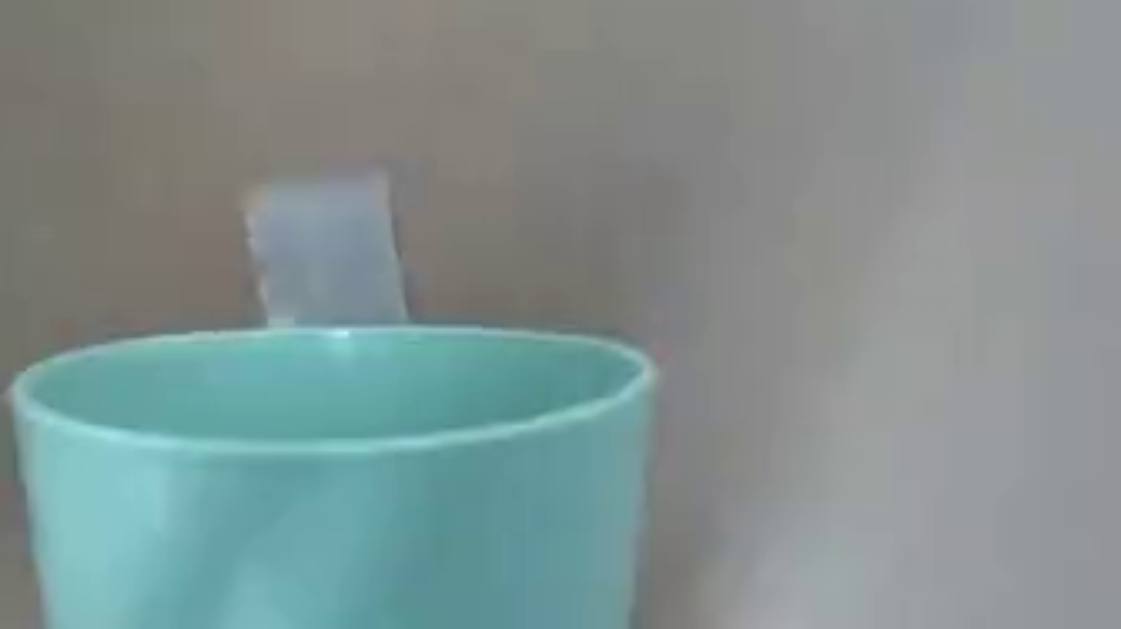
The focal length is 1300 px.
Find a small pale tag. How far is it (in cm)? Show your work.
Pixel: (322, 252)
Opposite edges: (252, 263), (395, 246)
Size in the image = √((395 - 252)² + (263 - 246)²) = 144 px
Actual size ≈ 3.0 cm
Distance = focal length × actual size / size in the image = 1300 × 3.0 / 144 = 27.1 cm
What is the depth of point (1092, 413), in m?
0.26
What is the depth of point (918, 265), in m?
0.26
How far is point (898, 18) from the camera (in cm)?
26.3
